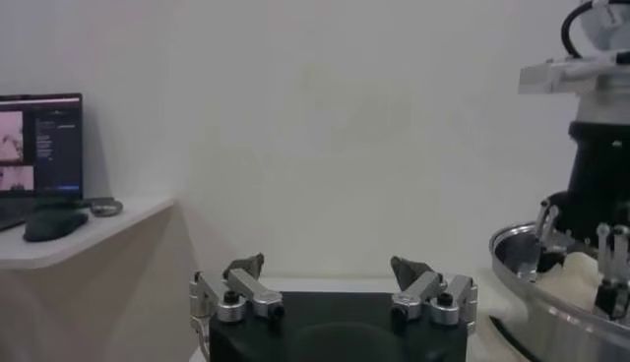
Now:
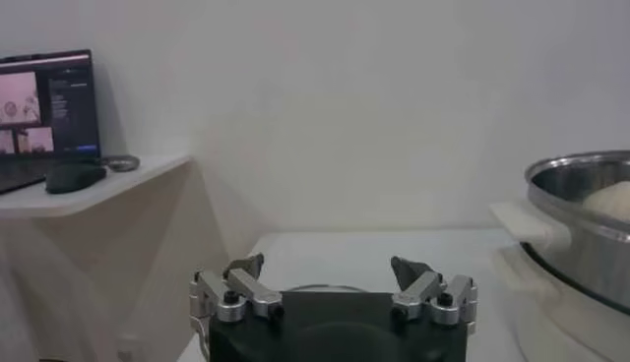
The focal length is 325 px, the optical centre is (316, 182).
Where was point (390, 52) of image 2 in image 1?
[370, 110]
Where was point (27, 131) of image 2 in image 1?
[7, 169]
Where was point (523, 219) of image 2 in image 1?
[486, 291]
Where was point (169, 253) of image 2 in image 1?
[146, 295]
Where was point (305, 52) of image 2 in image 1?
[291, 106]
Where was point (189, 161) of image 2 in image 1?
[173, 205]
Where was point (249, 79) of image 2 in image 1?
[236, 128]
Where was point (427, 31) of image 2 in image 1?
[405, 93]
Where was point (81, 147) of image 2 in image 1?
[63, 187]
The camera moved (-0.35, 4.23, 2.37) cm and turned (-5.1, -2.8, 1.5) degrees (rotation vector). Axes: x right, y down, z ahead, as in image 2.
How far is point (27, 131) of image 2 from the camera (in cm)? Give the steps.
Match in image 1: (7, 169)
Lens distortion: small
Corrected for the turn = (7, 169) rotated by (5.1, 2.8, -1.5) degrees = (34, 149)
Shift in y = 149 − 131 = 18 px
Pixels from centre = 149 − 182 = -33 px
Depth = (focal length × move down − pixels from centre × move ahead) ÷ shift = (325 × 4.23 − (-33) × 2.37) ÷ 18 = (1374.75 − (-78.21)) ÷ 18 = 1452.96 ÷ 18 = 80.7 cm
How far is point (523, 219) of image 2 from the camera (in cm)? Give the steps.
Match in image 1: (486, 291)
Lens distortion: small
Corrected for the turn = (486, 291) rotated by (5.1, 2.8, -1.5) degrees = (505, 258)
Shift in y = 258 − 219 = 39 px
Pixels from centre = 258 − 182 = 76 px
Depth = (focal length × move down − pixels from centre × move ahead) ÷ shift = (325 × 4.23 − 76 × 2.37) ÷ 39 = (1374.75 − 180.12) ÷ 39 = 1194.63 ÷ 39 = 30.6 cm
